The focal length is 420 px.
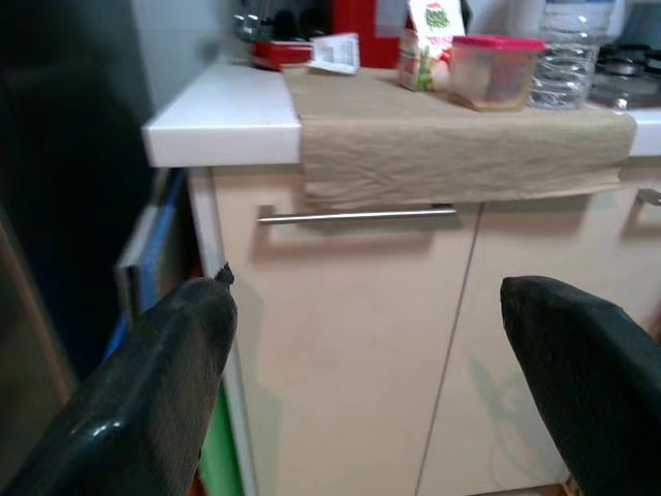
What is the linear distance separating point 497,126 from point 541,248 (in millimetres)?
183

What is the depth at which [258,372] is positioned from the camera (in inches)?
21.39

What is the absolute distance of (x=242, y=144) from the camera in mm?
369

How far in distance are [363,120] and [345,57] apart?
0.320 m

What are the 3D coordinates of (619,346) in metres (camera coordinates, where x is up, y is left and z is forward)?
(-0.016, -0.045, 0.066)

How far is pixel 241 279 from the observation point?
1.509 ft

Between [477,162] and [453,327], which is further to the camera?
[453,327]

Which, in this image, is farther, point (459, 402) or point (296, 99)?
point (459, 402)

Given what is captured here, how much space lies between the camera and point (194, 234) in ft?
1.555

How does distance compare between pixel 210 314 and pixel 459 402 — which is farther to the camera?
pixel 459 402

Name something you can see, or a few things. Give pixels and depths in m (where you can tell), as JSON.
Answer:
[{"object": "clear water bottle", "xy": [569, 52]}, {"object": "small carton", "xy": [430, 47], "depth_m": 0.497}, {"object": "pink-lidded container", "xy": [495, 70], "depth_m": 0.399}, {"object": "beige cabinet door", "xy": [351, 340], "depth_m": 0.532}]

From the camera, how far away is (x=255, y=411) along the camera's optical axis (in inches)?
23.18

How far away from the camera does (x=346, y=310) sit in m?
0.504

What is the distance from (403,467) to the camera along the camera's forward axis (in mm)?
733

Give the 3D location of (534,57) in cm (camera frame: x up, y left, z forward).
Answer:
(18.0, -19.0, 39.8)

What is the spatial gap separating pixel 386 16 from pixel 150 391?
2.275 ft

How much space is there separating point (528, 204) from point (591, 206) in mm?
78

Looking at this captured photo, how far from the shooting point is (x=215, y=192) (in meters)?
0.401
